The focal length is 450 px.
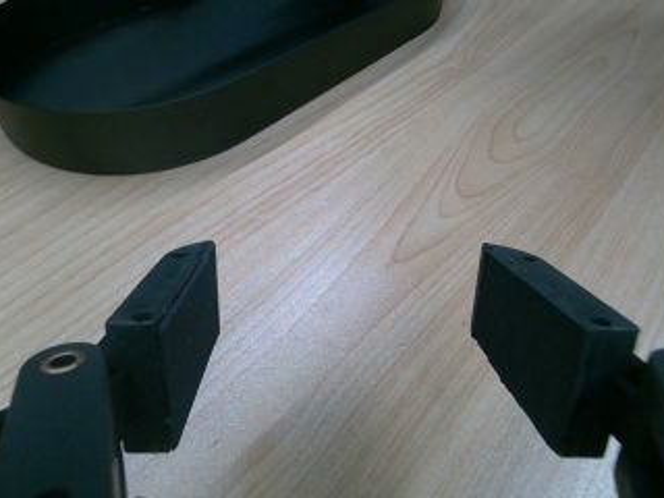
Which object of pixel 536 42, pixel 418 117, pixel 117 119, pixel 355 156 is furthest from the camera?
pixel 536 42

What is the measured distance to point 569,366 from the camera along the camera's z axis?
71 mm

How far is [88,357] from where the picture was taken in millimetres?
63

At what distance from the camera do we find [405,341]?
0.144 m

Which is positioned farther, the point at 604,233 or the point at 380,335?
the point at 604,233

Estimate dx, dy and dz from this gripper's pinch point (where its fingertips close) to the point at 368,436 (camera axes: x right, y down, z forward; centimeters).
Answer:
(0.8, 4.4, 1.1)

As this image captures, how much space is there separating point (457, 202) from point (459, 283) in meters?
0.040

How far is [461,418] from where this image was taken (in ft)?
0.425

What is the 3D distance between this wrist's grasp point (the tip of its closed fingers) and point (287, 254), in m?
0.054

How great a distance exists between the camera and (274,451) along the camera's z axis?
0.397 feet

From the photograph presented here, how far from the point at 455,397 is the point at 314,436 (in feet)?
0.140

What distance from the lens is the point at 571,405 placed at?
7.1 cm

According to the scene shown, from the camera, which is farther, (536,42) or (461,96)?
(536,42)

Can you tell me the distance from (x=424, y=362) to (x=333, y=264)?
0.046 metres

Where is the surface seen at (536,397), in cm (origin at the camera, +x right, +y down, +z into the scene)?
(3.5, 2.6, 8.0)

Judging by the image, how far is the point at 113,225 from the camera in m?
0.169

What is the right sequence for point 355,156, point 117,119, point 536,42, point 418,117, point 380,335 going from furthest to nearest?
point 536,42 > point 418,117 > point 355,156 > point 117,119 > point 380,335

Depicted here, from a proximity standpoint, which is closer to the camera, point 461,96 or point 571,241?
point 571,241

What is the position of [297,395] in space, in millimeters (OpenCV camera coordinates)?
(-10, 43, 131)

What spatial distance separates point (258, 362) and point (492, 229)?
0.333 feet

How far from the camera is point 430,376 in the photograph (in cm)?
13.7

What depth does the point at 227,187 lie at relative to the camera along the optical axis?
0.185 metres

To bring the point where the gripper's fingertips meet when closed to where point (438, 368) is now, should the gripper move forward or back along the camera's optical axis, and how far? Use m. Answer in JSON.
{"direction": "forward", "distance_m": 0.025}

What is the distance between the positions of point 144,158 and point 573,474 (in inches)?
7.17

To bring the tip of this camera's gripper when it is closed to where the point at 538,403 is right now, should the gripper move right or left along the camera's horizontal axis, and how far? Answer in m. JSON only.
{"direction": "right", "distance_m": 0.033}

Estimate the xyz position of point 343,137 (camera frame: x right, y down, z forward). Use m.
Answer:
(0.005, -0.051, 0.209)

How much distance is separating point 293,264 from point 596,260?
110 mm
